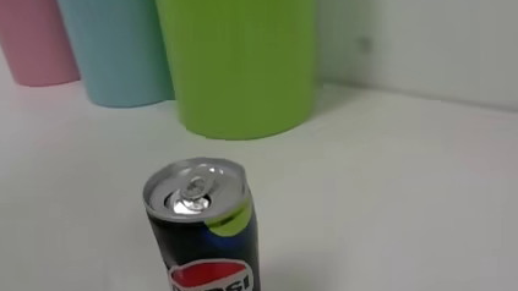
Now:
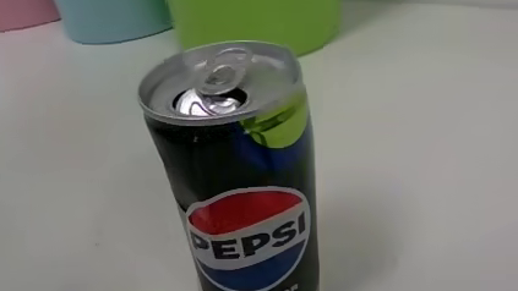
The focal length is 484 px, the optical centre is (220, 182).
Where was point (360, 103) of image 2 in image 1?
[319, 180]
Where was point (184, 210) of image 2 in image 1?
[168, 269]
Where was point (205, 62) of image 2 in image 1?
[188, 170]
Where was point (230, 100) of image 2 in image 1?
[202, 200]
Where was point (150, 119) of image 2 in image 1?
[148, 213]
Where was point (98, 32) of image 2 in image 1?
[113, 97]
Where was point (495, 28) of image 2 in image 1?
[437, 120]
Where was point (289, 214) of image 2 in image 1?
[237, 276]
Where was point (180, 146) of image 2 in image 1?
[167, 231]
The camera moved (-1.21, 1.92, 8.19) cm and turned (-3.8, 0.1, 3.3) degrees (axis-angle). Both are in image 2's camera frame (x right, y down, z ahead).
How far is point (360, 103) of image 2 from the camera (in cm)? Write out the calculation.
Same point in image 1: (319, 180)
Lens distortion: small
With the camera's turn undone = (319, 180) rotated by (3.8, -0.1, -3.3) degrees = (317, 142)
Parallax in x = 317 - 360 = -43 px
Pixels from centre = 317 - 220 = 97 px
Depth = (focal length * move right - pixels from centre * move ahead) / parallax = (484 * (-1.21) - 97 * 8.19) / (-43) = (-585.64 - 794.43) / (-43) = -1380.07 / (-43) = 32.1 cm
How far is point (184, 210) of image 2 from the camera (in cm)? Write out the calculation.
Same point in image 1: (168, 269)
Lens distortion: small
With the camera's turn undone = (168, 269) rotated by (3.8, -0.1, -3.3) degrees = (172, 239)
Parallax in y = 239 - 210 = 29 px
Pixels from centre = 239 - 182 = 57 px
Depth = (focal length * move down - pixels from centre * move ahead) / parallax = (484 * 1.92 - 57 * 8.19) / 29 = (929.28 - 466.83) / 29 = 462.45 / 29 = 15.9 cm
